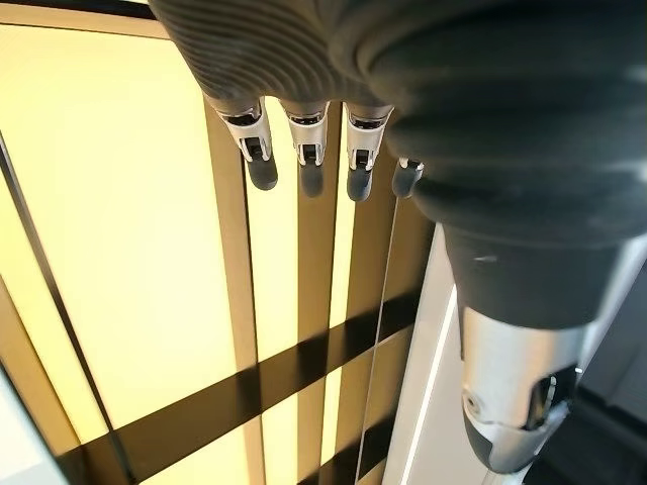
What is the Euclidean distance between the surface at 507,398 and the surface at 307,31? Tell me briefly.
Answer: Close to 9.3 centimeters.
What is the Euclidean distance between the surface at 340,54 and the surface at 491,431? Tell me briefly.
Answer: Close to 9.6 centimeters.
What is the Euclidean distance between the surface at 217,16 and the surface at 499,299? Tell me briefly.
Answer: Close to 8.4 centimeters.
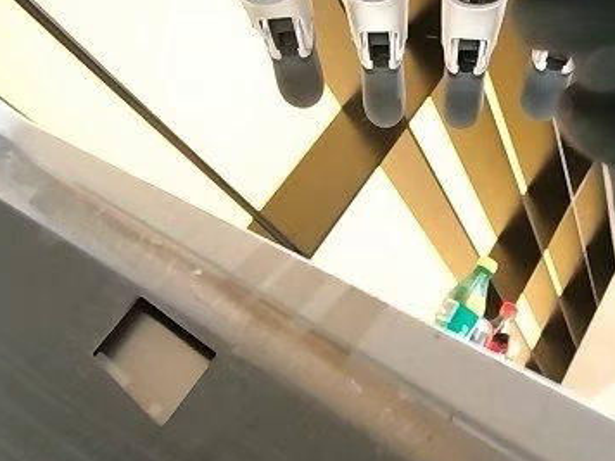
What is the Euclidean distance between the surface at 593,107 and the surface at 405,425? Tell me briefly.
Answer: Close to 12.4 centimeters.
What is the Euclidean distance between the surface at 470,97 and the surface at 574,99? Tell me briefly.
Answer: Close to 12.1 centimeters.
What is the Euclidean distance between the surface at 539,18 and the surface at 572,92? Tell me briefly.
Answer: Close to 1.0 centimeters.
